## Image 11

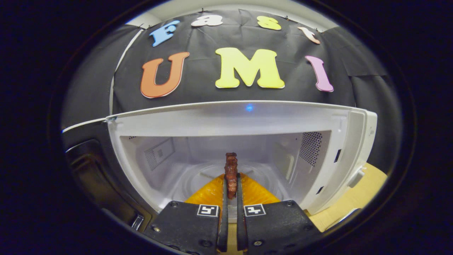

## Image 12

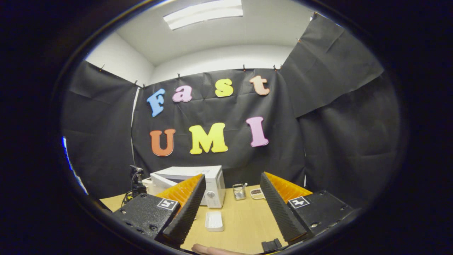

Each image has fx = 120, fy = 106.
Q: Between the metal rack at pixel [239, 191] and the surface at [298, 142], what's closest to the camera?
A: the metal rack at pixel [239, 191]
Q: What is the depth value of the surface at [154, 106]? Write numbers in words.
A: one hundred four centimetres
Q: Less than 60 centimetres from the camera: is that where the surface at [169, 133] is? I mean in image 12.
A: no
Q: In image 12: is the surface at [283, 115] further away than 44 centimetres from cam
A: yes
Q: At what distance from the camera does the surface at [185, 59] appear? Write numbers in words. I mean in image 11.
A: forty-five centimetres
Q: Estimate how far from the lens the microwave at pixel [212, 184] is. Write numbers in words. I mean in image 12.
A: fifty-one centimetres
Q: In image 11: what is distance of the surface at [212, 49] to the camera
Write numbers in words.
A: forty-six centimetres
